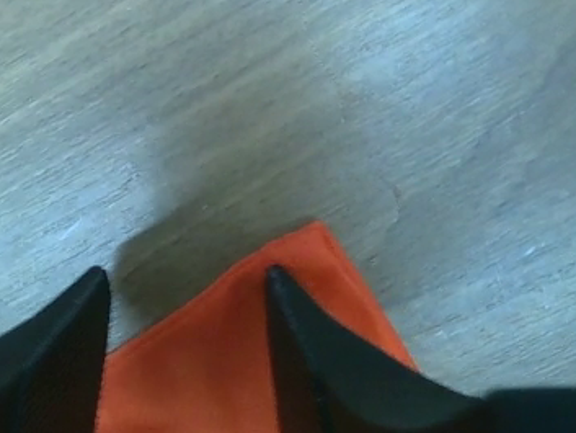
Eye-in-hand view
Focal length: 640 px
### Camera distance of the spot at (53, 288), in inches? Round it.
roughly 6 inches

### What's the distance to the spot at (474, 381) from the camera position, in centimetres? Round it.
roughly 16 centimetres

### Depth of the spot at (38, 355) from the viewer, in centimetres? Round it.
roughly 9 centimetres

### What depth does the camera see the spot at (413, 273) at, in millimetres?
roughly 154 millimetres

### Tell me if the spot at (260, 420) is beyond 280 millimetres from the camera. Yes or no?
no

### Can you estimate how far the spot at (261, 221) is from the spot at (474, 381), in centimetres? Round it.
roughly 6 centimetres

